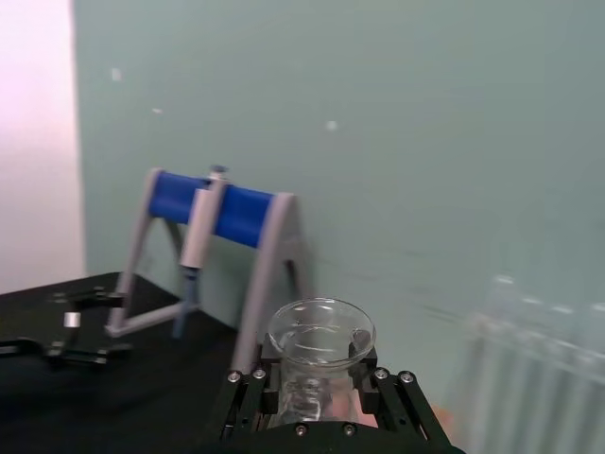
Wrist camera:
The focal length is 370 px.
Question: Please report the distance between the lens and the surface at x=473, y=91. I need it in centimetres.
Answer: roughly 37.1 centimetres

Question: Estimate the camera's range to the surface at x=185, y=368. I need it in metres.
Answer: roughly 0.536 metres

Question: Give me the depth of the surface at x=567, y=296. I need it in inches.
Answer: roughly 13.4 inches

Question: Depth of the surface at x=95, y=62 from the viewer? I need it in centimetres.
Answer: roughly 87.1 centimetres

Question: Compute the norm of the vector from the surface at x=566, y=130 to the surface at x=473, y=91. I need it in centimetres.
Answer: roughly 9.2 centimetres

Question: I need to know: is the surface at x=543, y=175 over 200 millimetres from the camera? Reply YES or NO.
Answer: YES

